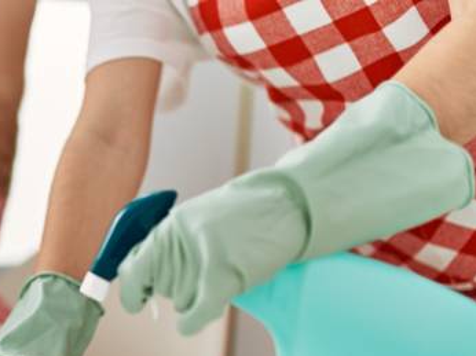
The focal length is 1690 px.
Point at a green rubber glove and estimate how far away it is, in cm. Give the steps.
Pixel: (301, 206)
Edge pixels: (120, 294), (447, 140)
Apparent span = √((447 − 120)² + (294 − 140)²) = 361 px
True span ≈ 29.2 cm
Distance from the camera = focal length × true span / apparent span = 1690 × 29.2 / 361 = 136.7 cm
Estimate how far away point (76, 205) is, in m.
1.749
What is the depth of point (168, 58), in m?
1.784
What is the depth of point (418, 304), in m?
1.414
